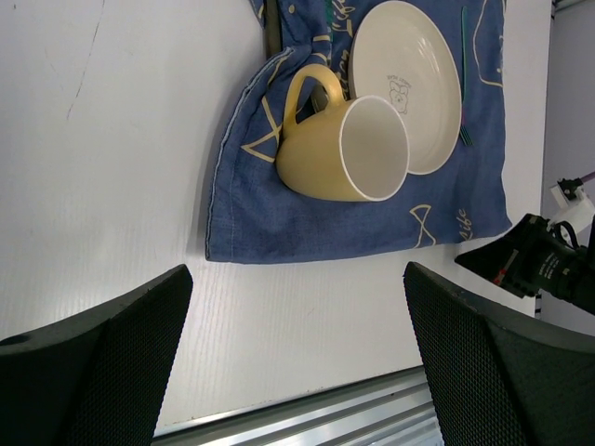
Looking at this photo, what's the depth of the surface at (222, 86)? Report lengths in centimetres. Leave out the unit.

30.9

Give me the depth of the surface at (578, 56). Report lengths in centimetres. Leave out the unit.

77.1

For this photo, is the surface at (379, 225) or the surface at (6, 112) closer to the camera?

surface at (6, 112)

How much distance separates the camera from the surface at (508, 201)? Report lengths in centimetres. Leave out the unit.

63.1

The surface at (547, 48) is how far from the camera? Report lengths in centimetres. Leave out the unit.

72.1

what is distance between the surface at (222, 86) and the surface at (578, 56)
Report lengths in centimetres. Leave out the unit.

84.4

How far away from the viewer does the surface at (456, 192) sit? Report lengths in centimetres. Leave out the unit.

51.5

